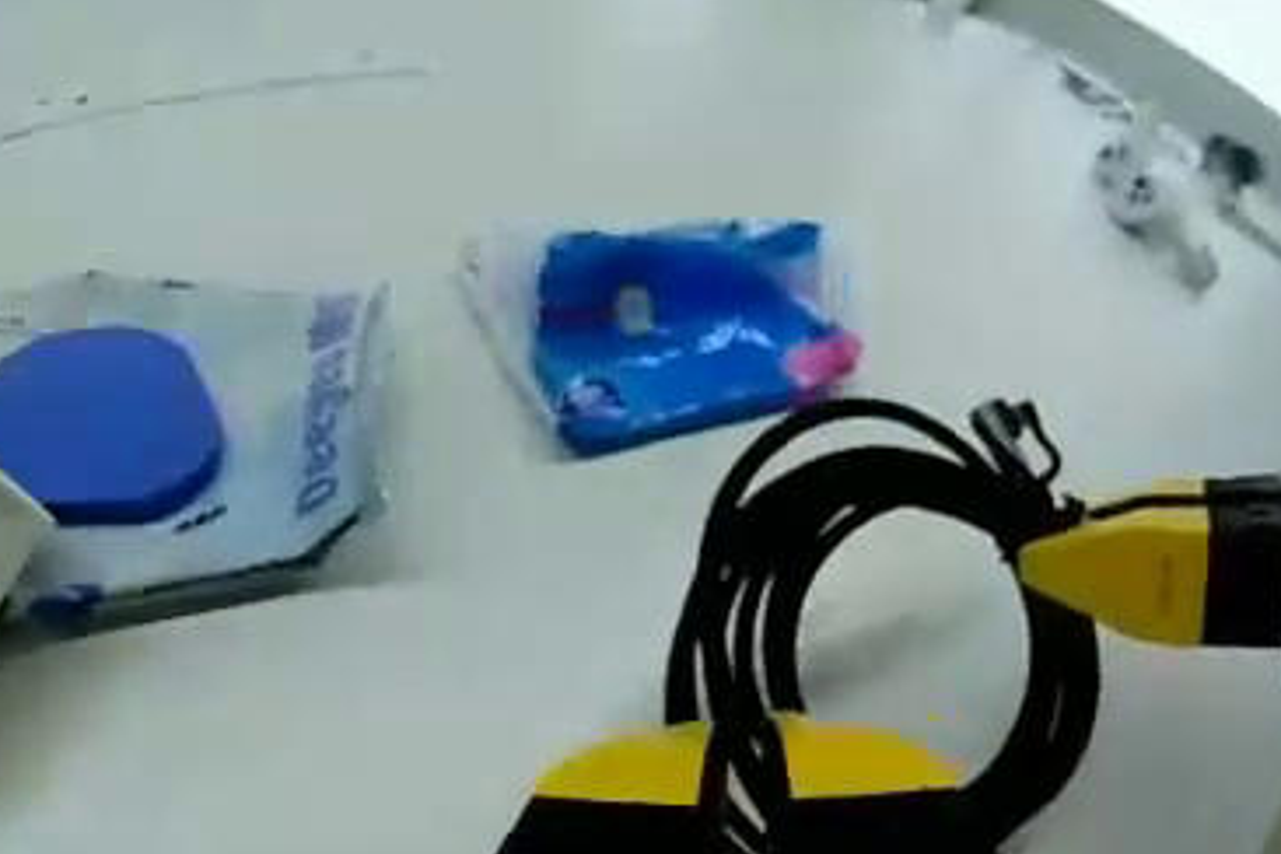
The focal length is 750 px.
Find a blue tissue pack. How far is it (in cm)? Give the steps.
Position in the image: (666, 323)
Edges: (660, 228), (708, 428)
Apparent size = sqrt((708 - 660)^2 + (428 - 228)^2) = 206 px
Physical size: about 7.6 cm
Depth = focal length * physical size / apparent size = 750 * 7.6 / 206 = 27.7 cm
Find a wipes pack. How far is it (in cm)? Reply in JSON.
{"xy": [124, 442], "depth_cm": 16.3}
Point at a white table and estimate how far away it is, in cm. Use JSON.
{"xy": [439, 71], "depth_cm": 41.6}
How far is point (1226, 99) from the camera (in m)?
1.614
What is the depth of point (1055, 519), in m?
0.170
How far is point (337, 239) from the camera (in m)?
0.273
